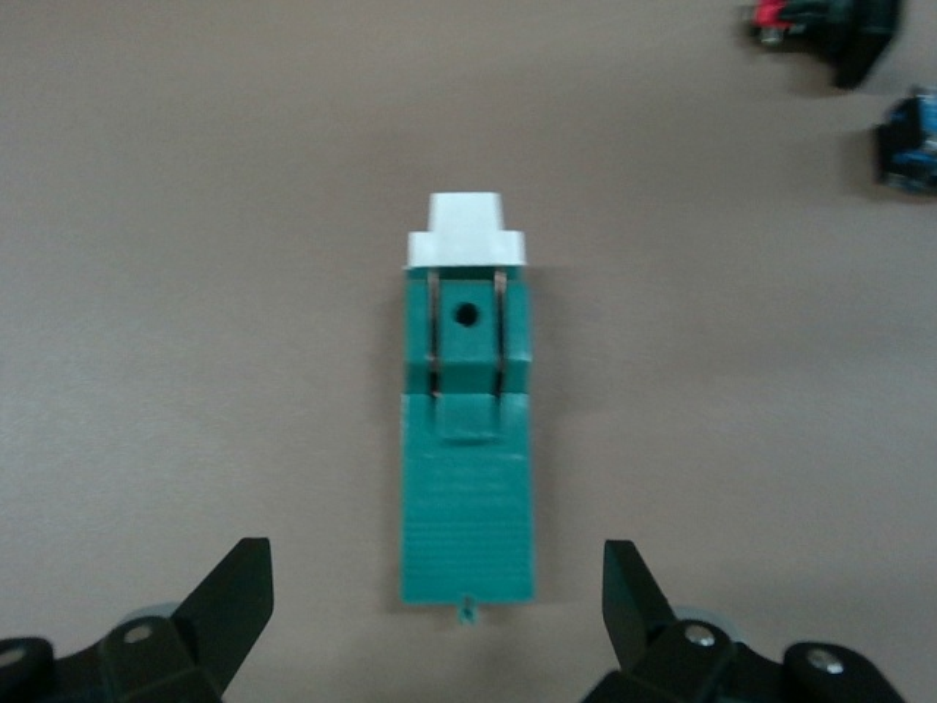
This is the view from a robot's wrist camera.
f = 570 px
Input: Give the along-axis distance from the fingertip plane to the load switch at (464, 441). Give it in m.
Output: roughly 0.028 m
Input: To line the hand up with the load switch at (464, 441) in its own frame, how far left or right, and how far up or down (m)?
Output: right: 0.008 m, up: 0.032 m
